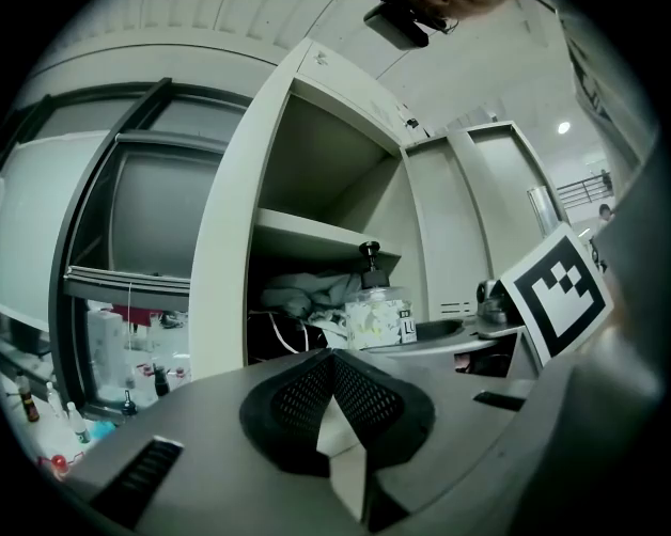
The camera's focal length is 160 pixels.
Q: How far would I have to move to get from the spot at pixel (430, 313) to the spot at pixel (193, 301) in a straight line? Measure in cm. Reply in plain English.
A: The vector from the spot at pixel (430, 313) to the spot at pixel (193, 301) has a length of 27.3 centimeters.
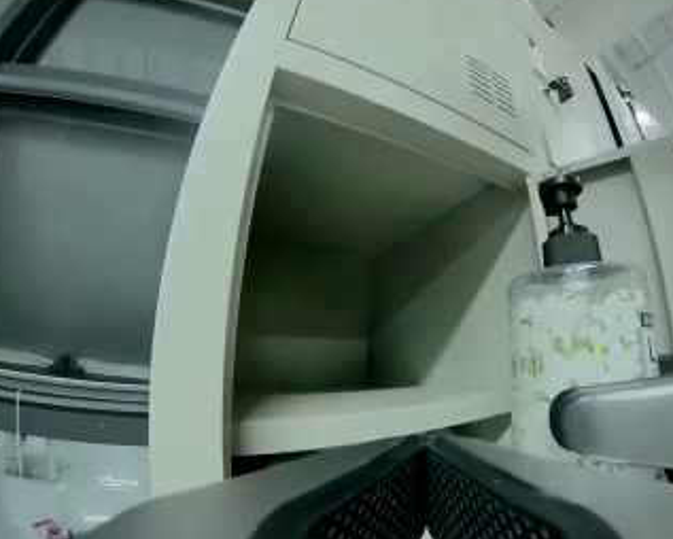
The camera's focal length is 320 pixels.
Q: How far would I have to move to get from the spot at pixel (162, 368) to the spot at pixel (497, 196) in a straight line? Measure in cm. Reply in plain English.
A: The vector from the spot at pixel (162, 368) to the spot at pixel (497, 196) has a length of 34.0 centimeters.
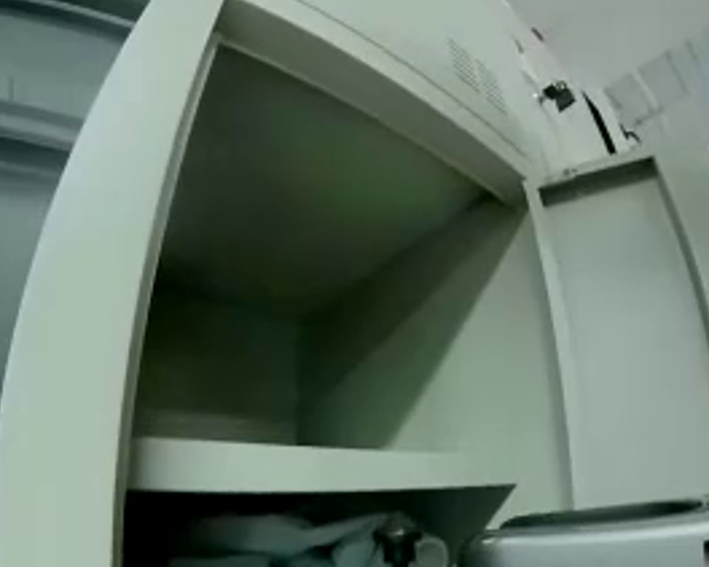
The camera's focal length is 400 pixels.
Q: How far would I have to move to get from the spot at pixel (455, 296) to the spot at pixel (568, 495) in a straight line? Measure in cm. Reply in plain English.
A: The vector from the spot at pixel (455, 296) to the spot at pixel (568, 495) has a length of 19.8 centimeters.
